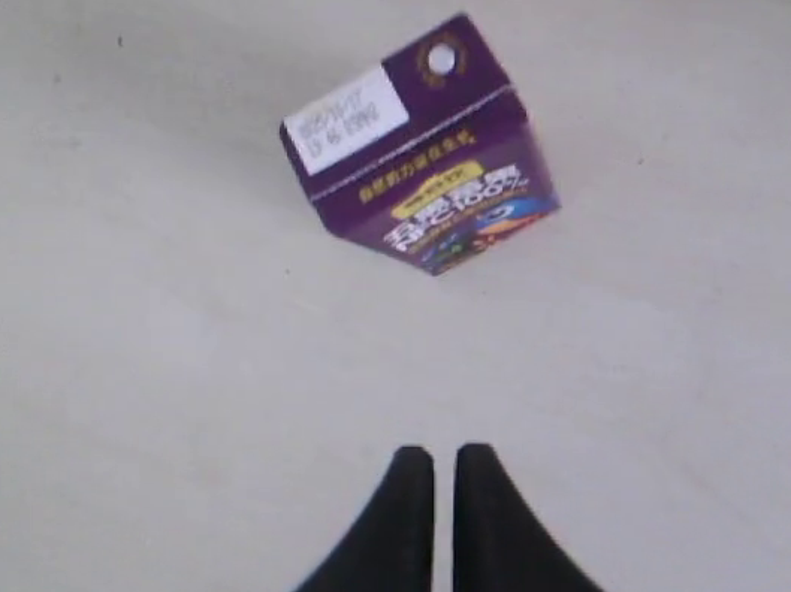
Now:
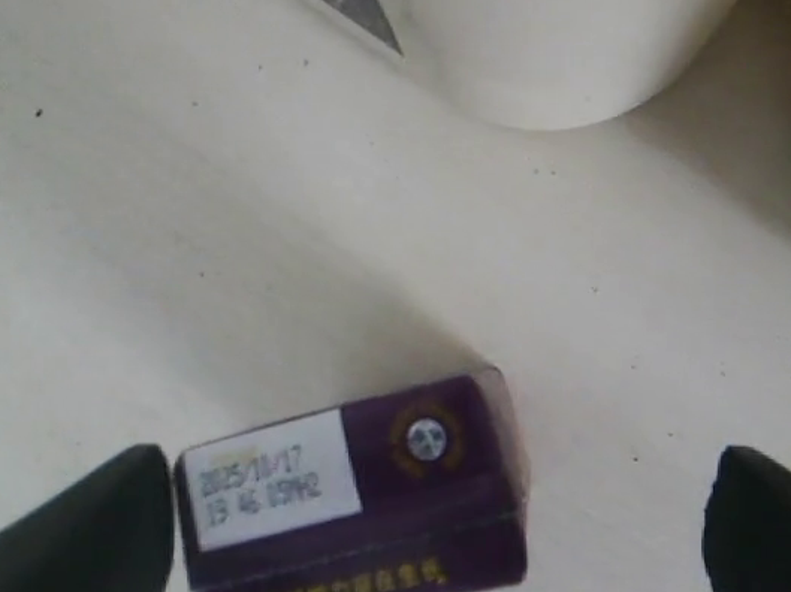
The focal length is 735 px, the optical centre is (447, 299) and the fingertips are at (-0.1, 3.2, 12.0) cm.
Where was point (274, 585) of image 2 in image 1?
[364, 180]
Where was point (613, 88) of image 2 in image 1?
out of view
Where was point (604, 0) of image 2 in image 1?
out of view
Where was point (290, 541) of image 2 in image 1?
[367, 151]
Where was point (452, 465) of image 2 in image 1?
[462, 70]
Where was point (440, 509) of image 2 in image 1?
[460, 99]
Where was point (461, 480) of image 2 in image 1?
[469, 78]
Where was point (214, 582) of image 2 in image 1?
[323, 190]
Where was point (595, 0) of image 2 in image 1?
out of view
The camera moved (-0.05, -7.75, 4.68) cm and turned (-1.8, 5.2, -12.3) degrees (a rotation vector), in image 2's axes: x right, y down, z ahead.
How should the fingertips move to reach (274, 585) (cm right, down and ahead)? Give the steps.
In image 1: (364, 180)
Lens distortion: small
With the camera's turn undone = (364, 180) rotated by (1.8, -5.2, 12.3) degrees = (326, 132)
Disparity in y = 132 - 585 = -453 px
Pixels from centre = 132 - 299 = -167 px
Depth = (focal length * move down - pixels from centre * move ahead) / disparity = (735 * (-7.75) - (-167) * 4.68) / (-453) = (-5696.25 - (-781.56)) / (-453) = -4914.69 / (-453) = 10.8 cm
Right of the camera = (x - centre x) * depth / focal length = (274 - 447) * 10.8 / 735 = -2.5 cm
Down from the camera = (y - centre y) * depth / focal length = (585 - 299) * 10.8 / 735 = 4.2 cm
Offset = (right, down, depth) - fingertips = (-2.5, 4.2, 10.8) - (-0.1, 3.2, 12.0) = (-2.4, 1.0, -1.2) cm
Would closing now pinch that exact spot? maybe
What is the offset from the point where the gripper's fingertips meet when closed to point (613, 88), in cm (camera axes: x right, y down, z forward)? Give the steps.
In image 1: out of view, so can't triangulate
Depth ~ 16.9 cm
Right of the camera = (x - centre x) * depth / focal length = (613 - 447) * 16.9 / 735 = 3.8 cm
Down from the camera = (y - centre y) * depth / focal length = (88 - 299) * 16.9 / 735 = -4.9 cm
Offset = (right, down, depth) - fingertips = (3.8, -4.9, 16.9) - (-0.1, 3.2, 12.0) = (3.9, -8.1, 4.9) cm
Would closing now pinch that exact spot? no
